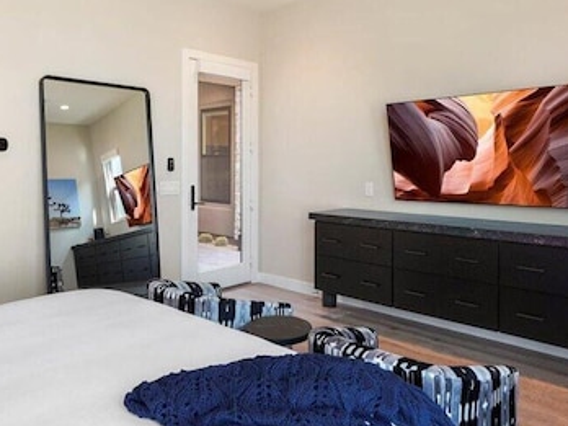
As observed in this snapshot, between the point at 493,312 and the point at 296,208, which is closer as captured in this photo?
the point at 493,312

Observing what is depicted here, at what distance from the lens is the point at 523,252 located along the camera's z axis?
319 centimetres

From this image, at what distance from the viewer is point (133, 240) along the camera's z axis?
396 cm

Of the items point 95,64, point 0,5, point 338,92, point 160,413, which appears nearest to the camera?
point 160,413

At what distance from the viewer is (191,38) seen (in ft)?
14.4

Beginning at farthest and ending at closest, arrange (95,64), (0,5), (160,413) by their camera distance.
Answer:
1. (95,64)
2. (0,5)
3. (160,413)

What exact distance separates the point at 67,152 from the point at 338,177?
2.43 m

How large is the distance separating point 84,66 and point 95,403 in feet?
10.1

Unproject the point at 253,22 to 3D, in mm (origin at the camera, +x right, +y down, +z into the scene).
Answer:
(-331, -2058, 5007)

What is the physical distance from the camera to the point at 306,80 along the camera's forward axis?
4791 millimetres

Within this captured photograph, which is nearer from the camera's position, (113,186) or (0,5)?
(0,5)

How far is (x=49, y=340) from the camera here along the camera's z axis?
5.65 ft

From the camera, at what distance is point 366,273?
4.02 meters

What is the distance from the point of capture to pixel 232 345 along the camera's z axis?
172 centimetres

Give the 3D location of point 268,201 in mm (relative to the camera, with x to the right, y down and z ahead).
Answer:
(-181, -138, 5213)

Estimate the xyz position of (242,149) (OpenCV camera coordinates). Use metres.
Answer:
(-0.46, -0.70, 5.14)

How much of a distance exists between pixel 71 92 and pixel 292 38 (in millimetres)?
2332

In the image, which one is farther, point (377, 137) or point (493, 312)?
point (377, 137)

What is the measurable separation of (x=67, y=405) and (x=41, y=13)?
3127 millimetres

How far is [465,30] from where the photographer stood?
12.3 feet

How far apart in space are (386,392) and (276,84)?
419cm

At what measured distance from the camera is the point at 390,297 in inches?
153

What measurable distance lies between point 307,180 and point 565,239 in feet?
7.89
